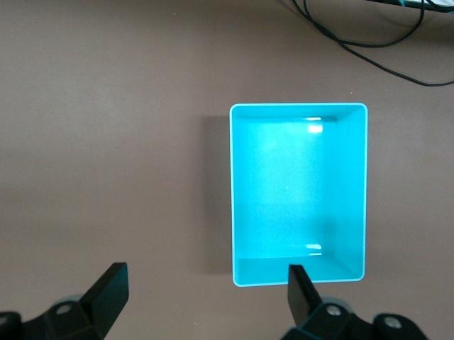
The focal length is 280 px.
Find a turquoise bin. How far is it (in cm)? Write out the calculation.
Location: (299, 155)
Endpoints: (232, 195), (365, 194)
Span in the image = √((365 − 232)² + (195 − 194)²) = 133 px
Real span ≈ 25.2 cm
Distance from the camera = focal length × real span ÷ span in the image = 280 × 25.2 ÷ 133 = 53.1 cm
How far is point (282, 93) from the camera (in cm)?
56.4
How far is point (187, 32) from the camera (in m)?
0.546
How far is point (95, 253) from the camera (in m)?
0.569
